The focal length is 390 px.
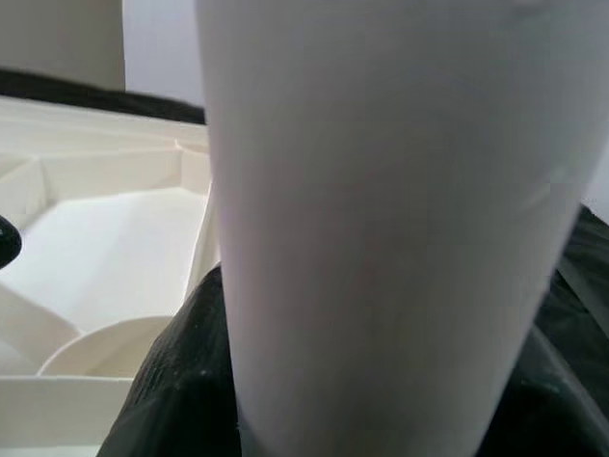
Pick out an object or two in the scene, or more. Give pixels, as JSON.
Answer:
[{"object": "ribbed underside", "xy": [111, 249]}]

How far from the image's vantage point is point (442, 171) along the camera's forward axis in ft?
0.148

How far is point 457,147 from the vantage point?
1.74 inches

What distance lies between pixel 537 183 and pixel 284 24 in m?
0.037

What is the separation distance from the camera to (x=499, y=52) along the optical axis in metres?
0.041

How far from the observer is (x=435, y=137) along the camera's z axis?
0.143ft

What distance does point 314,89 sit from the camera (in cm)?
4.3

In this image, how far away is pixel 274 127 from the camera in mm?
47

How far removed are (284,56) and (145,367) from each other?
0.051 metres

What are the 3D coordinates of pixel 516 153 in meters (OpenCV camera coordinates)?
(0.025, -0.009, 0.046)

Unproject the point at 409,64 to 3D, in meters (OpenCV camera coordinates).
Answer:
(0.011, -0.017, 0.041)

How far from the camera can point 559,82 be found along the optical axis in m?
0.044

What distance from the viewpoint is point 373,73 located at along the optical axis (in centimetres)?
4.1

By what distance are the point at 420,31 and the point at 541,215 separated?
3.1 cm
